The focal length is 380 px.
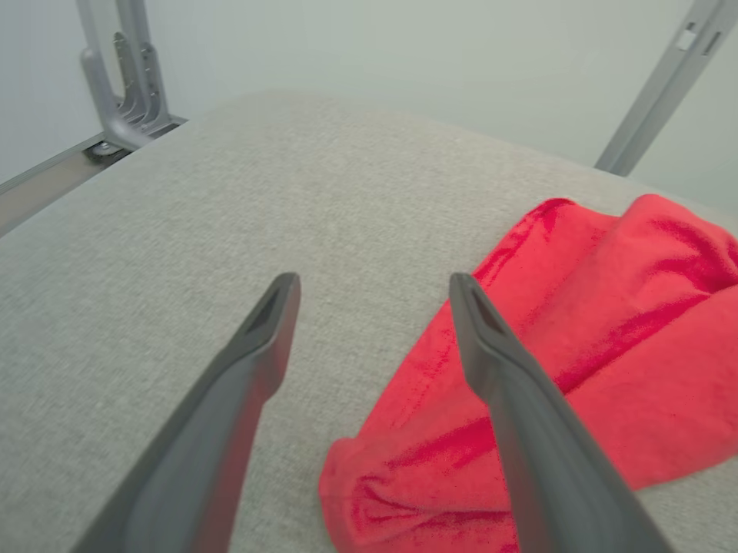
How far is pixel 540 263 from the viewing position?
0.258m

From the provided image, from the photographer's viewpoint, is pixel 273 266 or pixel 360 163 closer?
pixel 273 266

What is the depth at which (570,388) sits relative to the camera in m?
0.182

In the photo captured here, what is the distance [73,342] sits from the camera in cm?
18.1

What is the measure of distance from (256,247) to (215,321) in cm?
5.7

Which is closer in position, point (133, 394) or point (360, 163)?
point (133, 394)

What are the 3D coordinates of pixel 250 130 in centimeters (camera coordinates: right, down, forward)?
(-11.1, -13.8, 34.4)

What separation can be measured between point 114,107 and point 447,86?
2.178 ft

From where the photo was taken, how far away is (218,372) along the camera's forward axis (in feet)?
0.241

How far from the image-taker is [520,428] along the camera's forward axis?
66 mm

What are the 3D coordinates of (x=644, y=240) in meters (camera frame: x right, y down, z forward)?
(0.166, -0.022, 0.222)

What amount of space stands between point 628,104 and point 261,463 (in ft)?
2.487

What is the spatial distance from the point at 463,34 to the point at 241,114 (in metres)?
0.448

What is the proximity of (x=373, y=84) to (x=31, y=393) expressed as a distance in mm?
712

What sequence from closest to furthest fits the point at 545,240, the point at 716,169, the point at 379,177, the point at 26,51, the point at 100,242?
1. the point at 100,242
2. the point at 545,240
3. the point at 379,177
4. the point at 26,51
5. the point at 716,169

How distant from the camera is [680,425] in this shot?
168 millimetres

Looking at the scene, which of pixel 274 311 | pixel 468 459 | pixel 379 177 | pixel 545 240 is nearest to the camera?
pixel 274 311

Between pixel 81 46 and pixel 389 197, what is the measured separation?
0.743 metres

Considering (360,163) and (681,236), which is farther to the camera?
(360,163)

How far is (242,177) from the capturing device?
0.286 m

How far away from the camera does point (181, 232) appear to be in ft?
0.780

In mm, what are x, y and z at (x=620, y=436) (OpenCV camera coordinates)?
(112, 71, 166)

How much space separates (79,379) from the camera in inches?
6.72
